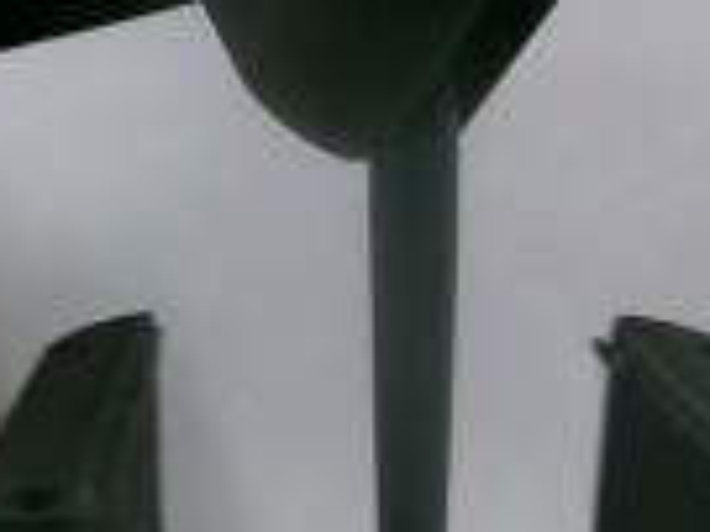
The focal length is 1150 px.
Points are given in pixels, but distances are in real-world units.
Prompt: Please give distance of the point at column 270, row 281 from the point at column 165, row 445.
Response: 6.9 centimeters

Prompt: What's the distance to the point at column 270, row 281 from the camera position?
Response: 34.3 centimeters

Prompt: Which has the lower depth value, the point at column 181, row 439 or the point at column 423, row 123?
Response: the point at column 423, row 123

Prompt: From the camera's point of view, is the point at column 281, row 7 more than 20 centimeters away?
Response: no

Prompt: Tell me the distance between the camera and the point at column 702, row 508.
Response: 8.2 centimeters

